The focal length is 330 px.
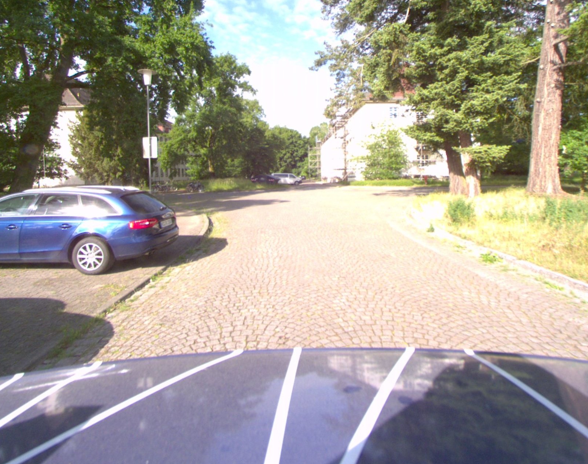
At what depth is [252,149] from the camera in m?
72.1

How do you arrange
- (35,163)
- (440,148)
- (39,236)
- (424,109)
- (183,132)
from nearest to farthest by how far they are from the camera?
(39,236) → (424,109) → (440,148) → (35,163) → (183,132)

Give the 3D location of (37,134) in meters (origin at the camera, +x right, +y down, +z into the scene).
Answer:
(-13.00, -4.93, 16.51)

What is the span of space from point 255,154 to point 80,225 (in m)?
64.5

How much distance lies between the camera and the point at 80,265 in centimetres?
559

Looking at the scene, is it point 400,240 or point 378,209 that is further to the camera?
point 378,209

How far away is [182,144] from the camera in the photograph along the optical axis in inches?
2072

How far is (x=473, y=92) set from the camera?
11503 mm

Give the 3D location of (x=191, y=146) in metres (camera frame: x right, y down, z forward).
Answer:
(-16.29, -13.63, 51.87)

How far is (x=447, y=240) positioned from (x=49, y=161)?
141 feet

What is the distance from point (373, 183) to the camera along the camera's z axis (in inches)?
1542

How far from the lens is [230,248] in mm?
8231

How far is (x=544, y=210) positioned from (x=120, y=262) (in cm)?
1028

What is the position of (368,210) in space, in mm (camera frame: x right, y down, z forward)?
(3344, -973, 15005)

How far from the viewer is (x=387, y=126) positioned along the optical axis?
41679 millimetres

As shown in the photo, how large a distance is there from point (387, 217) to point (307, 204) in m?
6.06

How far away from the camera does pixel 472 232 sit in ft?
27.2

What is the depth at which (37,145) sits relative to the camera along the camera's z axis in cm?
1924

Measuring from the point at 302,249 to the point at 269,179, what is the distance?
33.1 metres

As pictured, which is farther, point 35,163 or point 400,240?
point 35,163

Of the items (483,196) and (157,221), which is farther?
(483,196)

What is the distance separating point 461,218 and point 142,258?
759 cm

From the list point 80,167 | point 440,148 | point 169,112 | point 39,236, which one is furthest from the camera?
point 80,167
